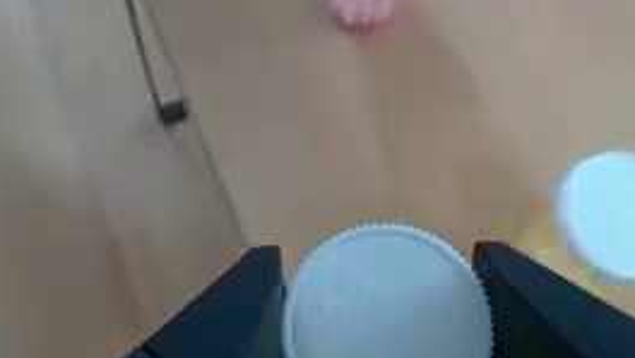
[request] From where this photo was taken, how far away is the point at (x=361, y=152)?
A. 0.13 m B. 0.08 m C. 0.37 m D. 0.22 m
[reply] D
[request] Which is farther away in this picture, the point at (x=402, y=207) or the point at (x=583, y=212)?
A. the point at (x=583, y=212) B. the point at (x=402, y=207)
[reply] B
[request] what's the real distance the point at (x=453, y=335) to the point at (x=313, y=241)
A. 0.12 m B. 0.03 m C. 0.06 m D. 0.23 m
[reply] A
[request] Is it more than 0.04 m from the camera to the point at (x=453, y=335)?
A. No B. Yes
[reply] B
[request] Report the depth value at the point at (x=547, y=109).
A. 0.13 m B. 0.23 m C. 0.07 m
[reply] B
